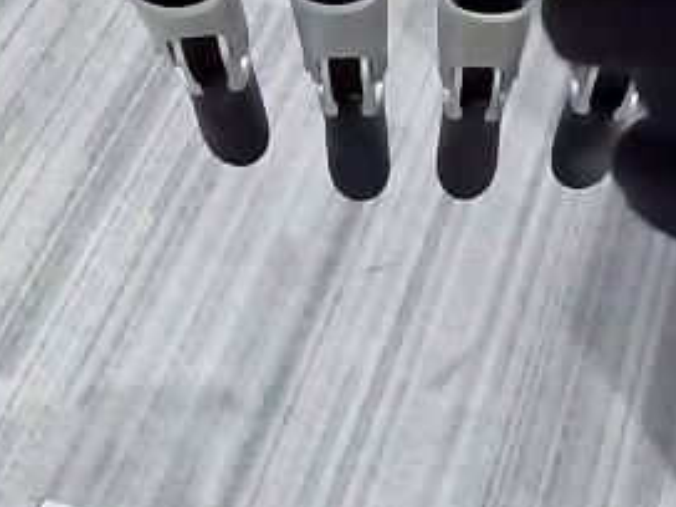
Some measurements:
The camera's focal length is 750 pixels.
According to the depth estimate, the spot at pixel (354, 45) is 14.8 centimetres from the camera.
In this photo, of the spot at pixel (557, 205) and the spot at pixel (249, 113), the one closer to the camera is the spot at pixel (249, 113).
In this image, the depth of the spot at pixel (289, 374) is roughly 55.9 centimetres.
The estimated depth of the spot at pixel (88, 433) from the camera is 54.9 centimetres.
